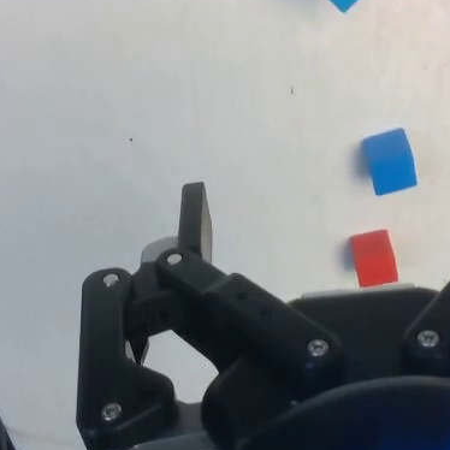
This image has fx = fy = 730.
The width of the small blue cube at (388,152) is 29 mm.
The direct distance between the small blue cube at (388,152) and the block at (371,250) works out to 83 mm.
